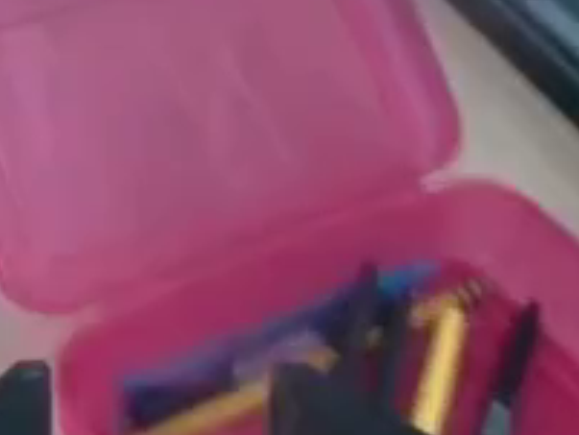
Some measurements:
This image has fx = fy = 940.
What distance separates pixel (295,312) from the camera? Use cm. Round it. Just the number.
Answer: 39
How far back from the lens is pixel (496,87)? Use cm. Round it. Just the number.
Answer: 54
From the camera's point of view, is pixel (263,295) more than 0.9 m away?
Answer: no
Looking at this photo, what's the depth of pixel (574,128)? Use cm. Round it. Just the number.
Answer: 52
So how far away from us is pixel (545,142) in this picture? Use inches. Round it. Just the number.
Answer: 20
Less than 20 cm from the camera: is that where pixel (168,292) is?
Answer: no
